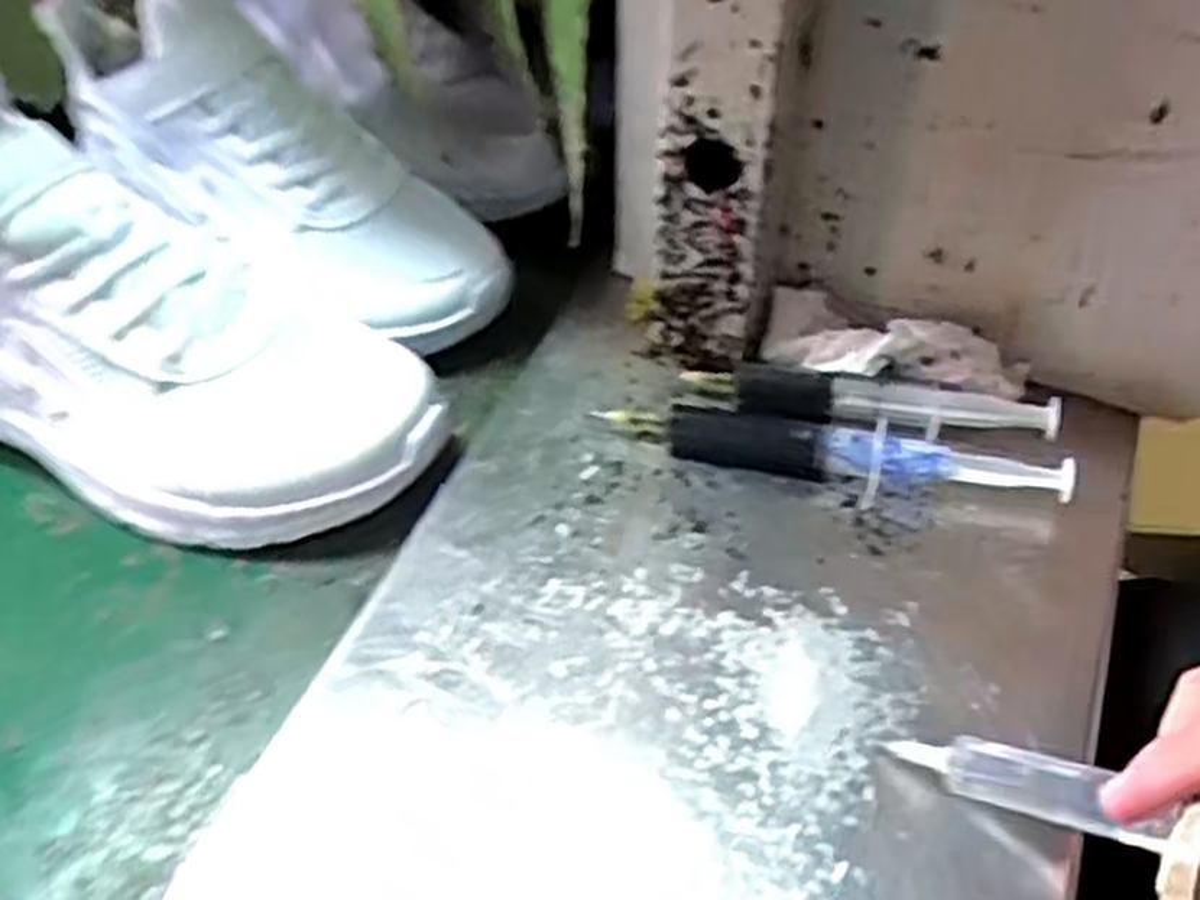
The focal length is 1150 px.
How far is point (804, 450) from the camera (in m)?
0.419
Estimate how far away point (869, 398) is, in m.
0.436
